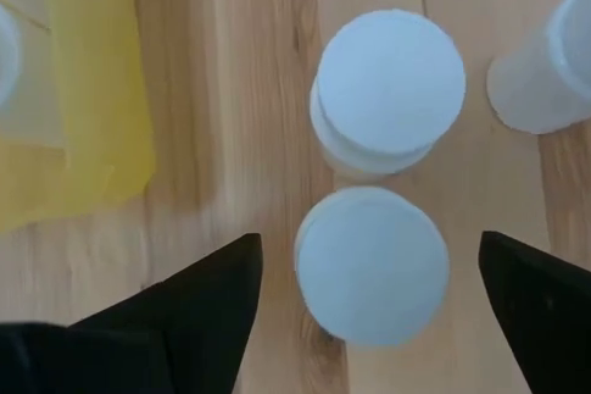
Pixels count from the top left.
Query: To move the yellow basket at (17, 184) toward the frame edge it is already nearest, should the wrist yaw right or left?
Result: Right
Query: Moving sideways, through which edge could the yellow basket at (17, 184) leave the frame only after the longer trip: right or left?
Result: Right
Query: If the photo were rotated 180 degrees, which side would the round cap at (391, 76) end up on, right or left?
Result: Left
